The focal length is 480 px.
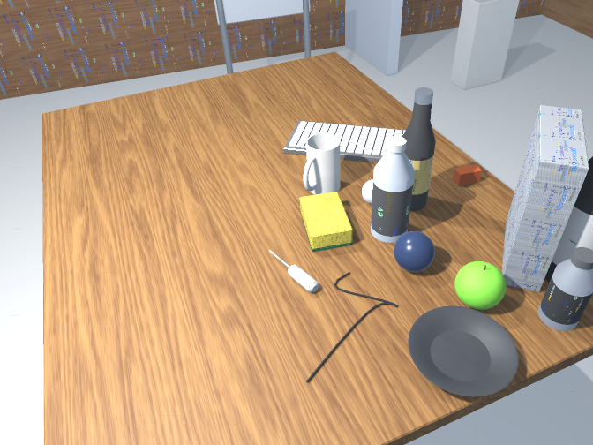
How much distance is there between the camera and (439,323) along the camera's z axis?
70.6 cm

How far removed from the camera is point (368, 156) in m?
1.045

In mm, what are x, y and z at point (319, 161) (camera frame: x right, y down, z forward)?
(43, -117, 917)

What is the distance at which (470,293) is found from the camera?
700mm

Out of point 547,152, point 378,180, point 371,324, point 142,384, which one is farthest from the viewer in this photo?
point 378,180

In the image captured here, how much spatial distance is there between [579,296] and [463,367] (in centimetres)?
18.3

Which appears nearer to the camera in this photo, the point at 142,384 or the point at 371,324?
the point at 142,384

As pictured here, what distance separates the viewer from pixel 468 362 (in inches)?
26.05

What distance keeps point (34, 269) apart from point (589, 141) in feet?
8.963

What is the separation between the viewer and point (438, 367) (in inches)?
25.93

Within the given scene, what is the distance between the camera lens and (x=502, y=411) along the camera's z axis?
1434mm

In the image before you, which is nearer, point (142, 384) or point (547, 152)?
point (547, 152)

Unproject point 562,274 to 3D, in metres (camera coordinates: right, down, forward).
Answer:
(0.363, 0.070, 0.650)

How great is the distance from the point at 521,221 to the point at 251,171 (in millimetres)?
569

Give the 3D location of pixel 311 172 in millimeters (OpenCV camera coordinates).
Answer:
(31, -98, 945)

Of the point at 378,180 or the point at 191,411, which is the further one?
the point at 378,180

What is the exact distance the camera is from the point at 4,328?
1.798m

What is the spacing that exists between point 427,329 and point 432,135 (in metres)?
0.337

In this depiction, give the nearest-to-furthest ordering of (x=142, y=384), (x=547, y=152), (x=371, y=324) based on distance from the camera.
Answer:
(x=547, y=152) → (x=142, y=384) → (x=371, y=324)

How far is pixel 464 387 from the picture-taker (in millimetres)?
626

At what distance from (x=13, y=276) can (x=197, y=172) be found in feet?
4.472

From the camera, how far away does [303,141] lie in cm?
110.0

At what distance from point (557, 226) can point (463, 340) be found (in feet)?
0.678
